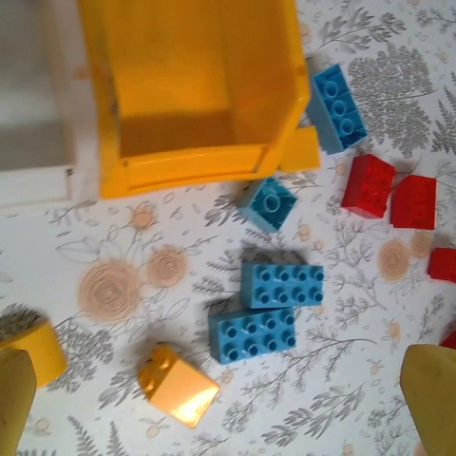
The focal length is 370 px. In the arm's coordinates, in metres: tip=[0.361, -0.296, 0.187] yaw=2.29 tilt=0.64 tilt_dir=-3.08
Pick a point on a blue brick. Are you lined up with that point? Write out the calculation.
Blue brick: at (243, 334)
Where the gripper would land if lowered vertically: (111, 290)
Error right in the picture ~ 0.089 m
Error up in the picture ~ -0.035 m
Picture right, in the arm's axes = (cos(yaw), sin(yaw)) = (cos(2.29), sin(2.29)) = (-0.659, 0.752)
Picture up, in the arm's axes = (-sin(yaw), cos(yaw)) = (-0.752, -0.659)
Move = error right * picture right + error up * picture up = 0.089 * (-0.659, 0.752) + (-0.035) * (-0.752, -0.659) = (-0.032, 0.090) m
Goal = tip + move = (0.361, -0.296) + (-0.032, 0.090) = (0.329, -0.206) m
Length of the move = sqrt((-0.032)**2 + 0.090**2) = 0.096 m
Lined up (within 0.02 m)? 0.096 >= 0.02, so no
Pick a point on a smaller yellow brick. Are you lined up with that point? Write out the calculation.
Smaller yellow brick: at (176, 389)
Where the gripper would land if lowered vertically: (111, 290)
Error right in the picture ~ 0.035 m
Error up in the picture ~ -0.061 m
Picture right, in the arm's axes = (cos(yaw), sin(yaw)) = (cos(2.29), sin(2.29)) = (-0.659, 0.752)
Picture up, in the arm's axes = (-sin(yaw), cos(yaw)) = (-0.752, -0.659)
Move = error right * picture right + error up * picture up = 0.035 * (-0.659, 0.752) + (-0.061) * (-0.752, -0.659) = (0.023, 0.067) m
Goal = tip + move = (0.361, -0.296) + (0.023, 0.067) = (0.384, -0.229) m
Length of the move = sqrt(0.023**2 + 0.067**2) = 0.071 m
Lined up (within 0.02 m)? 0.071 >= 0.02, so no
